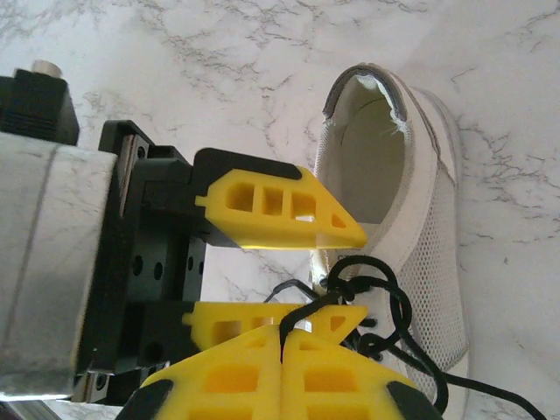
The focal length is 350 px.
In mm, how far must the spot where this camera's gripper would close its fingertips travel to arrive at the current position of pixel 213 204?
54

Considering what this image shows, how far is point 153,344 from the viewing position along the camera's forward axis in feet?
0.369

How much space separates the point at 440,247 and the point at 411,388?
0.408 feet

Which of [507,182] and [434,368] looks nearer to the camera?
[434,368]

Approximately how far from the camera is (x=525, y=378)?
0.606ft

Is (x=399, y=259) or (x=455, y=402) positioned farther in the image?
(x=455, y=402)

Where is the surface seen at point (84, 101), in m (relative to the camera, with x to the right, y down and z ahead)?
(-0.233, -0.133, 0.408)

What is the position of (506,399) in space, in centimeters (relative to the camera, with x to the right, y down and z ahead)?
(12.3, 10.1, 18.5)

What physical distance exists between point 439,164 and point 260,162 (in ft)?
0.312

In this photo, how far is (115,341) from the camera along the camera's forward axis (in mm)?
106

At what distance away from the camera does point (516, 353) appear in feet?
0.614

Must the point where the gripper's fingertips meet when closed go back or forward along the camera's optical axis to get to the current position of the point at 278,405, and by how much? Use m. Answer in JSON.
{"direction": "back", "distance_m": 0.035}

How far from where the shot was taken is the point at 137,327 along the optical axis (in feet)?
0.376

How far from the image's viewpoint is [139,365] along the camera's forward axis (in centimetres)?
11.0

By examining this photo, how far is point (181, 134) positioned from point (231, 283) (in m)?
0.148

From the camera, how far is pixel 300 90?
264 millimetres

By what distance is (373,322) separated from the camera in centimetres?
14.5

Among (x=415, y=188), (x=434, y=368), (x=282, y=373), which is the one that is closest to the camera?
(x=282, y=373)

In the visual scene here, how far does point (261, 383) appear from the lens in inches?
2.52

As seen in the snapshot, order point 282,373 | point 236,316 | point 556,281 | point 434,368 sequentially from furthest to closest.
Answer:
point 556,281, point 434,368, point 236,316, point 282,373

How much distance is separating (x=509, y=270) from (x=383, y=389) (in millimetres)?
170

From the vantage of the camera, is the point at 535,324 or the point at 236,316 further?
the point at 535,324

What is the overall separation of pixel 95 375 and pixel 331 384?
0.272 ft

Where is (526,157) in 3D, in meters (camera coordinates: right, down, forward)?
(0.138, -0.031, 0.191)

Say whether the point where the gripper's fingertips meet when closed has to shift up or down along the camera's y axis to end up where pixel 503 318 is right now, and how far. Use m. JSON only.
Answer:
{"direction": "down", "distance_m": 0.023}

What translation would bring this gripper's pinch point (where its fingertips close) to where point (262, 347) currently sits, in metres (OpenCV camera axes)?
(-0.005, -0.006, -0.015)

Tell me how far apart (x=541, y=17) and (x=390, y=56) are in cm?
8.2
